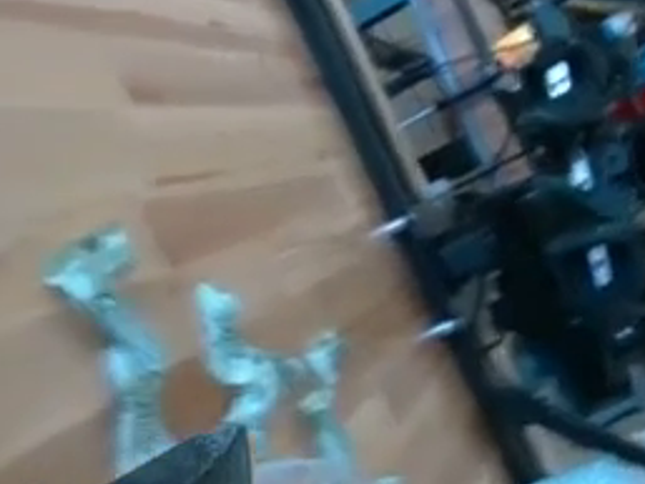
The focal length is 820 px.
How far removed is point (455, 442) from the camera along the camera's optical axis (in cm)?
68.5

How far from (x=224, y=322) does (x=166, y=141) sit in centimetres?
11.3

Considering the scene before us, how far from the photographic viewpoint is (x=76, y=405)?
0.333m

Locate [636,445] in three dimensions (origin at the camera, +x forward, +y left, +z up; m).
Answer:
(0.745, -0.303, -0.196)

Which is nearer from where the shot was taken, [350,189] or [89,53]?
[89,53]

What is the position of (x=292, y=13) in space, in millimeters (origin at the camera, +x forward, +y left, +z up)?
(783, 25, 209)

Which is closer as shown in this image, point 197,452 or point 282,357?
point 197,452

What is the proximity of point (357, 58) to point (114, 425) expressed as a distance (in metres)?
0.580

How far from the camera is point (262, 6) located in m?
0.715

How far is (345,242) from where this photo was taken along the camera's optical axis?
658 millimetres

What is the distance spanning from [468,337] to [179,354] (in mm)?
441

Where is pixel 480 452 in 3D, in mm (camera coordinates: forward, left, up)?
(730, -147, -195)

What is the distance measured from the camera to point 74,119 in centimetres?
41.9

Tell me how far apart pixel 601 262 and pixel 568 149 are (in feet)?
0.284

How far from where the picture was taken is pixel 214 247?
47.8 centimetres

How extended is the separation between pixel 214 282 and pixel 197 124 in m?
0.116

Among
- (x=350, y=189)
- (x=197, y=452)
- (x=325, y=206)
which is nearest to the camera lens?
(x=197, y=452)

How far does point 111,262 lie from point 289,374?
14.2cm

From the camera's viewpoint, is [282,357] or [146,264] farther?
[282,357]

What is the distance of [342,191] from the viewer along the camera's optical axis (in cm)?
70.1

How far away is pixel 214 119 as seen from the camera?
0.549 meters

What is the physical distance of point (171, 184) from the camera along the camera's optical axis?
468 mm

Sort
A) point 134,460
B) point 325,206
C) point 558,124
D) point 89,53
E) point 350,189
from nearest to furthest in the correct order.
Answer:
point 134,460, point 89,53, point 558,124, point 325,206, point 350,189
